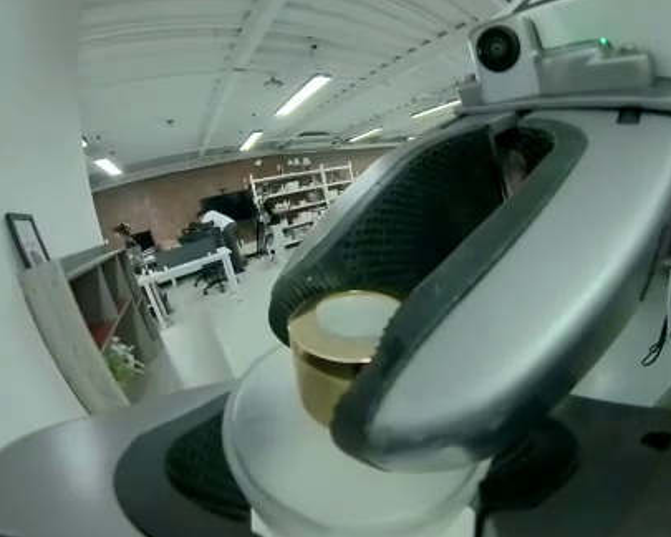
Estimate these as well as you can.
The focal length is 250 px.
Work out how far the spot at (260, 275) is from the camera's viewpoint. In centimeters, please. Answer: Maybe 468.0 cm.
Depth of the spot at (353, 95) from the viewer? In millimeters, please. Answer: The depth is 3509 mm.
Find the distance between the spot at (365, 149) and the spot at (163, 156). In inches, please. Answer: Around 161.8 in, point to point.
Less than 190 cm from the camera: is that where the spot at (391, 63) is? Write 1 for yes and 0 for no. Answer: 0
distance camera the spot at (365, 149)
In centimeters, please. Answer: Depth: 497.9 cm.
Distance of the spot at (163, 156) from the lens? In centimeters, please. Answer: Its depth is about 413.0 cm.
